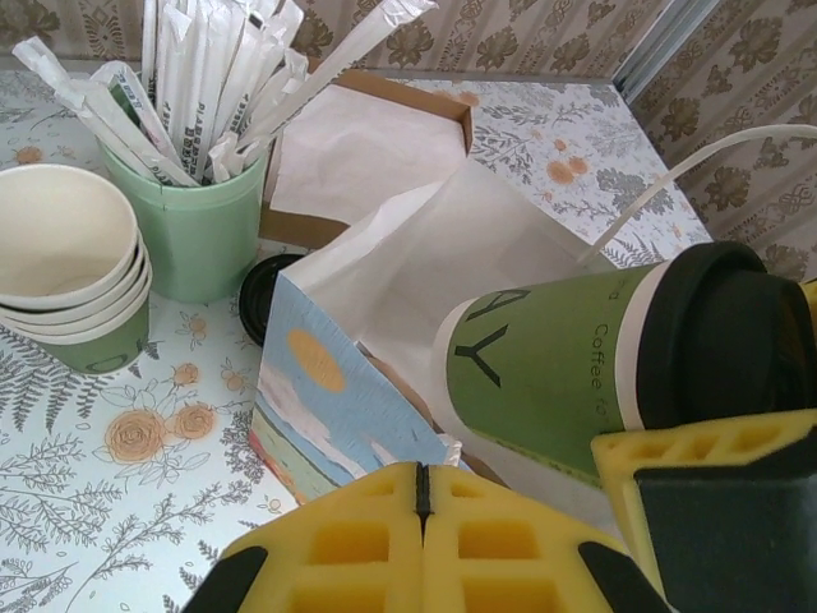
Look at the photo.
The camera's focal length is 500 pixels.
Q1. Suppose a robot must pull the takeout coffee at (549, 370), not push it, so it lines up with the image centre. Which side of the takeout coffee at (549, 370) should the gripper hold, left or right?
Options: left | right
A1. left

Q2. With a horizontal ruler's zero at the left edge of the photo, which has the smaller reading, the takeout coffee at (549, 370) or the black lid at (728, 332)?
Options: the takeout coffee | the black lid
A2. the takeout coffee

Q3. If you faced the camera, which of your ears, left or right, would be nearer to the black lid at (728, 332)?
Options: left | right
A3. left

